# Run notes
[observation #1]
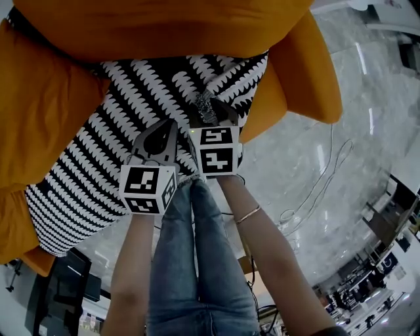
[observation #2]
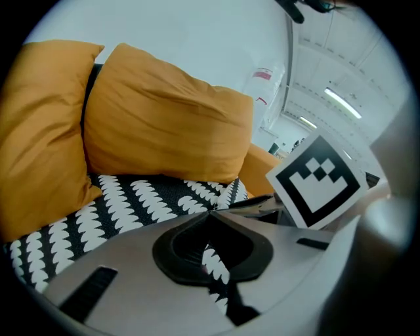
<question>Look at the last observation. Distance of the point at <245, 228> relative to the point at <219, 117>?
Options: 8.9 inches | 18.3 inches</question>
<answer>8.9 inches</answer>
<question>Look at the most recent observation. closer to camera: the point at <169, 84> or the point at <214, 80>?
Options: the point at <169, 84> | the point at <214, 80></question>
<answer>the point at <169, 84></answer>
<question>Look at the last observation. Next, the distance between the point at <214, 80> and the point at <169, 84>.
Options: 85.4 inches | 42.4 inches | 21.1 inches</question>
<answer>21.1 inches</answer>
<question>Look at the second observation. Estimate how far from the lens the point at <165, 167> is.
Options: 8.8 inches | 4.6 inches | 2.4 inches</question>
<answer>8.8 inches</answer>
